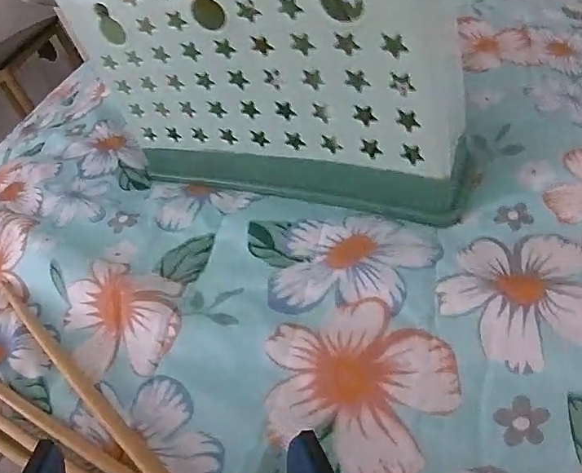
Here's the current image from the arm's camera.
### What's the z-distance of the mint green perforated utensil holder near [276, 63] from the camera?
19.9 cm

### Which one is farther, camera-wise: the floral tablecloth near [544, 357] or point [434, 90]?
point [434, 90]

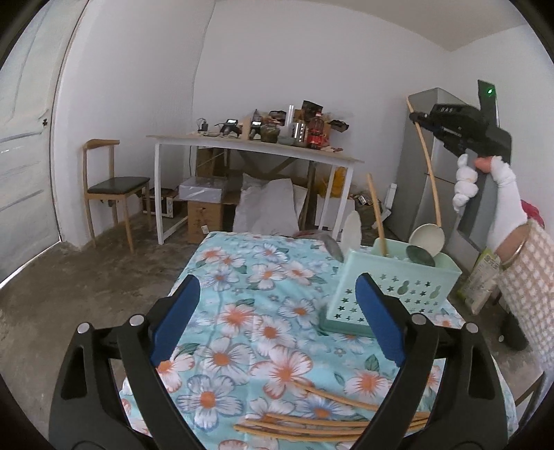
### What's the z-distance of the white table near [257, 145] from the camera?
101.6 cm

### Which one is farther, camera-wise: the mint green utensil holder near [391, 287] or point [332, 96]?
point [332, 96]

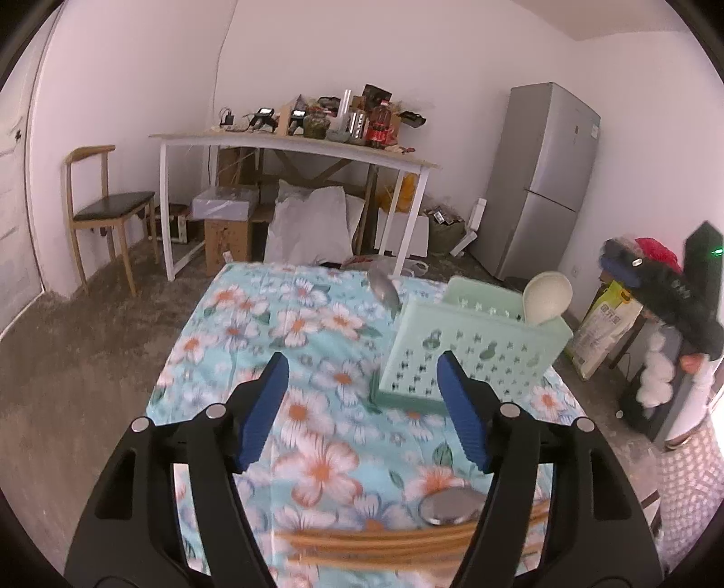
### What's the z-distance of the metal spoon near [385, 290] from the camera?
24.1 cm

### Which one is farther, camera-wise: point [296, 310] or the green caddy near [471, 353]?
point [296, 310]

